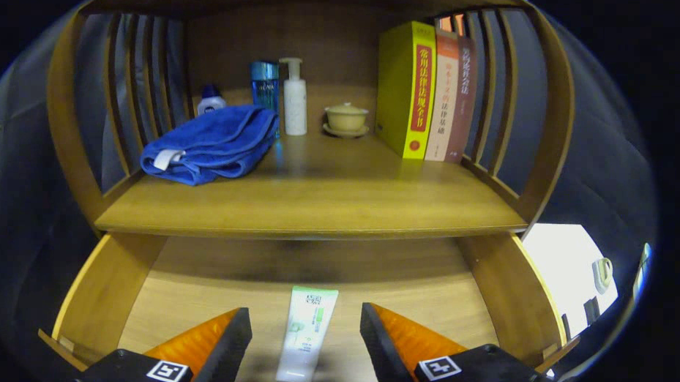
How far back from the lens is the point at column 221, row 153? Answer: 0.262 m
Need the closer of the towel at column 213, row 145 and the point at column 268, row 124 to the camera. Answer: The towel at column 213, row 145
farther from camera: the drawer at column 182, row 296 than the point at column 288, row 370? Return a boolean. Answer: True
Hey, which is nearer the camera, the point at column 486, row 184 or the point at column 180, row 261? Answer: The point at column 180, row 261
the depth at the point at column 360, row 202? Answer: 0.250 m
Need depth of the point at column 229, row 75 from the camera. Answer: 0.427 m
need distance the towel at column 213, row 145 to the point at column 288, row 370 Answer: 0.315 m
